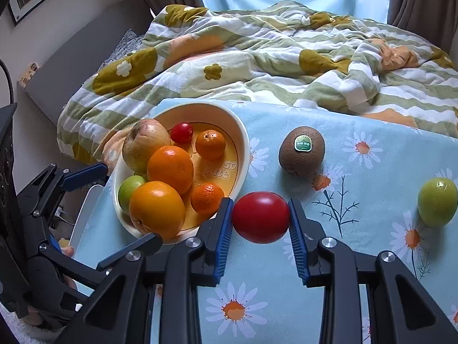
Which way does the kiwi travel if it's shoved inward, toward the photo's middle, right or left?
Left.
Would panning the wrist camera slightly left bring the green fruit at (x=131, y=183) nearer the image centre?
Yes.
Which object has less sideways clearance from the picture's left border, the kiwi or the green fruit at (x=131, y=183)?
The green fruit.
